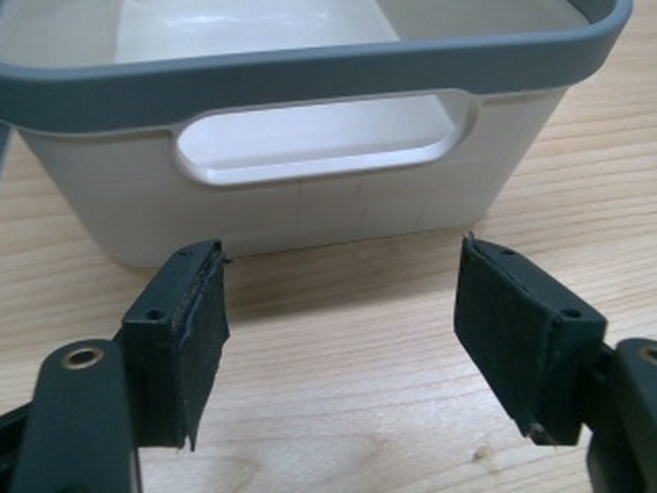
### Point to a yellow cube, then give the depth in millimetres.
no yellow cube in view

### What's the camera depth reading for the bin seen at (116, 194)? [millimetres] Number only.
129

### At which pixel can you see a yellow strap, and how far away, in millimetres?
no yellow strap in this image

